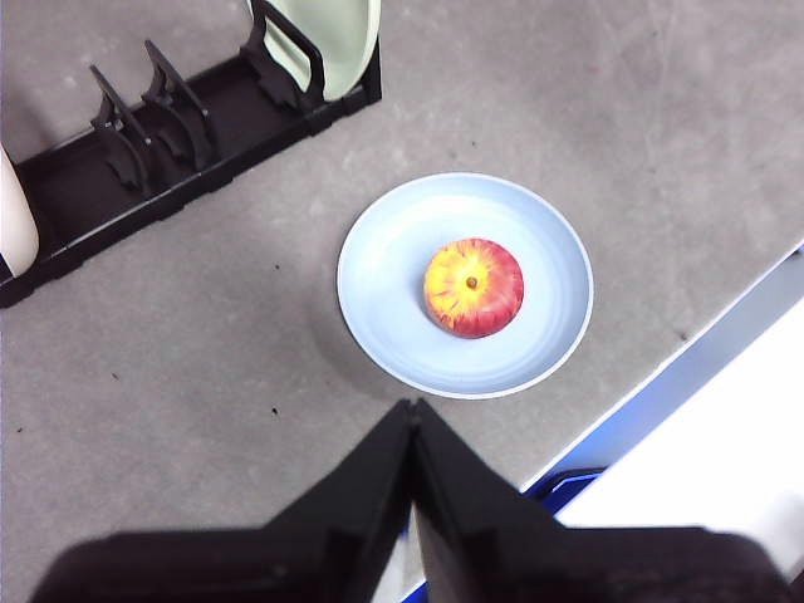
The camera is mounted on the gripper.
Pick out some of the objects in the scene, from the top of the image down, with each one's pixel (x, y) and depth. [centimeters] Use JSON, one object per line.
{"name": "white cup", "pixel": [344, 33], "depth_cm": 47.7}
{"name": "black dish rack", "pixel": [137, 166], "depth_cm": 48.0}
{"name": "white cup", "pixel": [19, 240], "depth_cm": 38.3}
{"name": "light blue plate", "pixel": [385, 256], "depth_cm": 46.6}
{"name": "red and yellow apple", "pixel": [472, 288], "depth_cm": 40.5}

